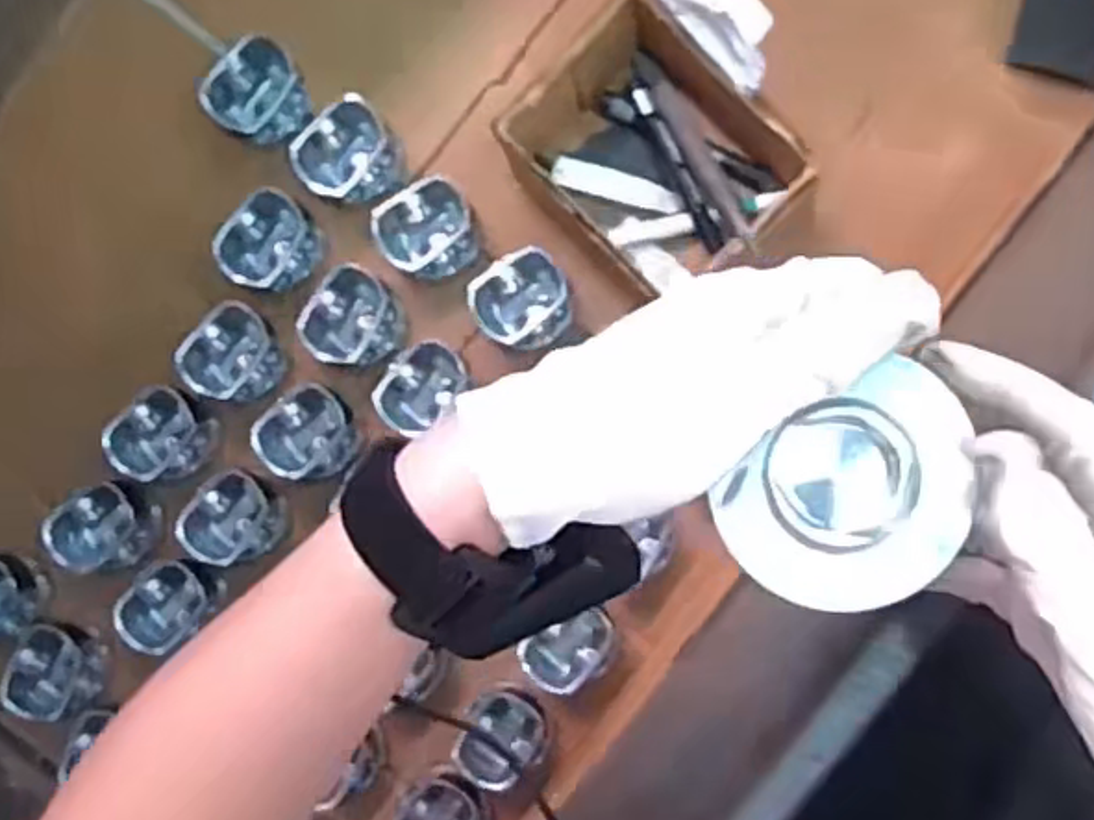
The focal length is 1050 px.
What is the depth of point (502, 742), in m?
0.835
